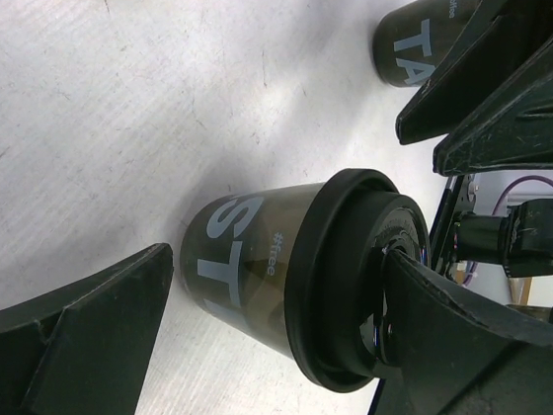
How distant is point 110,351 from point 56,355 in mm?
23

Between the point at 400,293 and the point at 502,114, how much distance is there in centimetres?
8.3

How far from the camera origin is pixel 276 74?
0.821ft

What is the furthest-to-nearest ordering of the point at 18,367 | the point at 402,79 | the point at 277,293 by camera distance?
the point at 402,79 > the point at 277,293 > the point at 18,367

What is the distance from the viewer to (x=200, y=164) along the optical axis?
210 mm

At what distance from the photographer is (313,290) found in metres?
0.13

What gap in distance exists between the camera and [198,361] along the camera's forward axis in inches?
8.39

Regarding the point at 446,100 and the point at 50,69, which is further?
the point at 446,100

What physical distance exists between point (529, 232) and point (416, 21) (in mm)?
265

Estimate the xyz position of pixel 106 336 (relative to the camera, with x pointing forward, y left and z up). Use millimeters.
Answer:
(99, 43, -33)

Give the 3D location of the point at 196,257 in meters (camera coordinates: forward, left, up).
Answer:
(0.187, 0.038, -0.024)

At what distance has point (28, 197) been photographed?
15.1cm

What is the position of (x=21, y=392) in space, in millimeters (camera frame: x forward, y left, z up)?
(69, 45, -33)

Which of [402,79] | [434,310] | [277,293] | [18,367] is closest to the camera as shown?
[18,367]

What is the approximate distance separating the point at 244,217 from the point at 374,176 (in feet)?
0.19

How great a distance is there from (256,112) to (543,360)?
209 millimetres

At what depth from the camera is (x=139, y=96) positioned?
0.601ft

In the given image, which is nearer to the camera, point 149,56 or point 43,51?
point 43,51

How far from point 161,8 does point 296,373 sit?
24.4cm

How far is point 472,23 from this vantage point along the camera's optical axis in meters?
0.17

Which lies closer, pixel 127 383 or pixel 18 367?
pixel 18 367

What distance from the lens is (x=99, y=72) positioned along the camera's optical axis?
0.17m

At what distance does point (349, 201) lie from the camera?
0.14 metres
